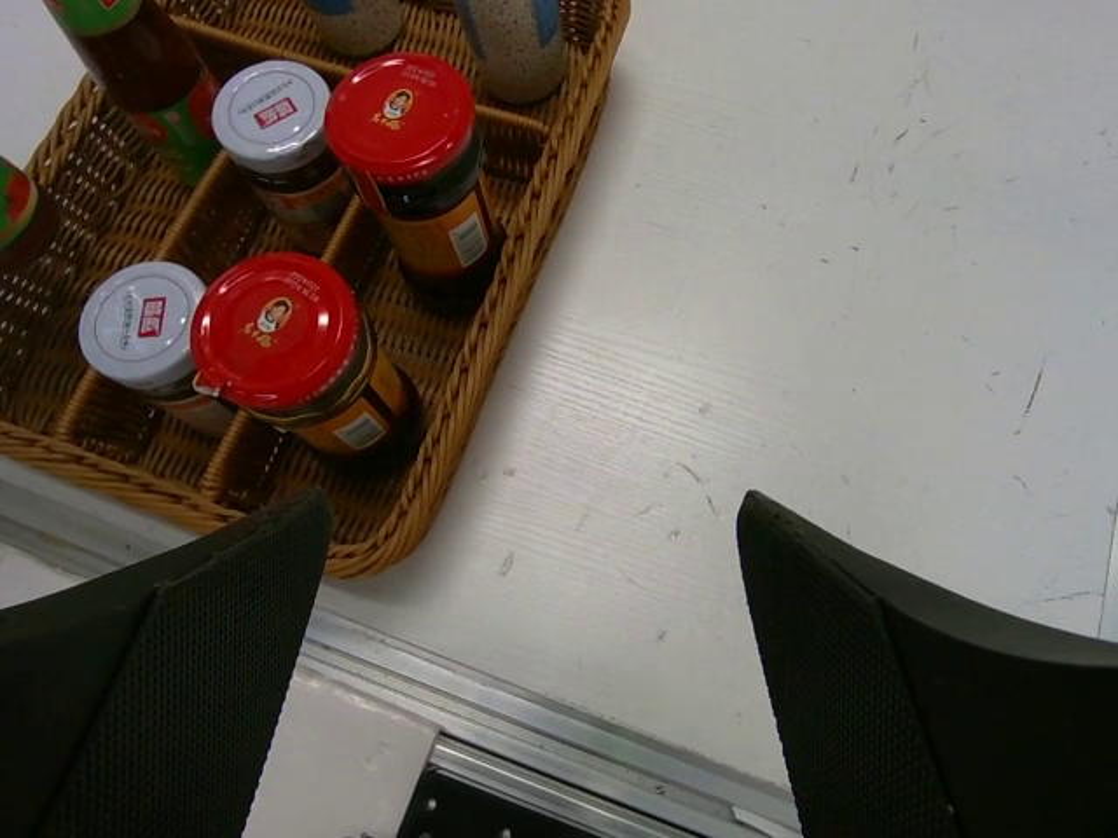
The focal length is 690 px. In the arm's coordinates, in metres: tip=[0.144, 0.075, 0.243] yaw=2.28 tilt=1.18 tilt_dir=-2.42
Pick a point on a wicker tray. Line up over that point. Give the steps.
Wicker tray: at (75, 426)
Going straight down, the gripper lands at: (564, 583)
Gap right in the image ≈ -0.250 m
Gap up in the image ≈ 0.073 m
Image right, in the arm's axes = (cos(yaw), sin(yaw)) = (cos(2.28), sin(2.28)) = (-0.651, 0.759)
Image up, in the arm's axes = (-sin(yaw), cos(yaw)) = (-0.759, -0.651)
Move = gap right × image right + gap up × image up = -0.250 × (-0.651, 0.759) + 0.073 × (-0.759, -0.651) = (0.107, -0.237) m
New position = tip + move = (0.144, 0.075) + (0.107, -0.237) = (0.251, -0.162) m
Length of the move = √(0.107² + (-0.237)²) = 0.260 m
Lined up before the move (within 0.02 m)? 0.260 ≥ 0.02, so no
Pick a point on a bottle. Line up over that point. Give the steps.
Bottle: at (142, 60)
Going straight down, the gripper lands at: (564, 583)
Gap right in the image ≈ -0.209 m
Gap up in the image ≈ 0.246 m
Image right, in the arm's axes = (cos(yaw), sin(yaw)) = (cos(2.28), sin(2.28)) = (-0.651, 0.759)
Image up, in the arm's axes = (-sin(yaw), cos(yaw)) = (-0.759, -0.651)
Move = gap right × image right + gap up × image up = -0.209 × (-0.651, 0.759) + 0.246 × (-0.759, -0.651) = (-0.051, -0.319) m
New position = tip + move = (0.144, 0.075) + (-0.051, -0.319) = (0.093, -0.244) m
Length of the move = √((-0.051)² + (-0.319)²) = 0.323 m
Lined up before the move (within 0.02 m)? 0.323 ≥ 0.02, so no
